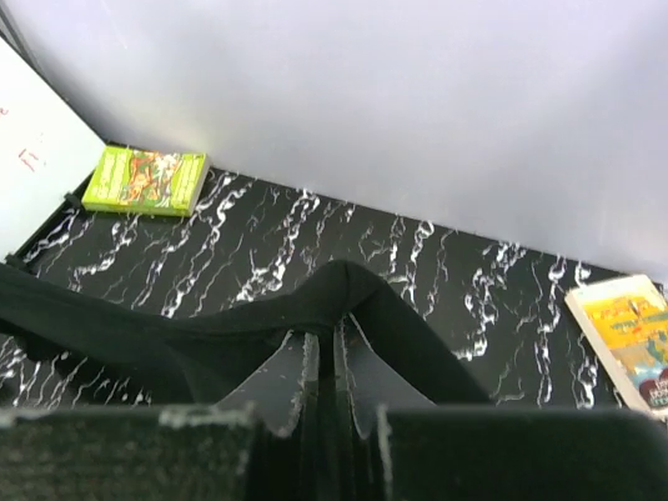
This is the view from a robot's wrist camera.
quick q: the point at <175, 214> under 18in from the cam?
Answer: No.
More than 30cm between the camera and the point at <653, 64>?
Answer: Yes.
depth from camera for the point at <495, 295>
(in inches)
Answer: 29.6in.
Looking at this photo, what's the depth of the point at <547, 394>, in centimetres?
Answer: 65.6cm.
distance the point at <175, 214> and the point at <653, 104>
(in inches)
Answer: 28.3in.
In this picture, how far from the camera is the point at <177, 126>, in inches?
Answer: 34.5in.
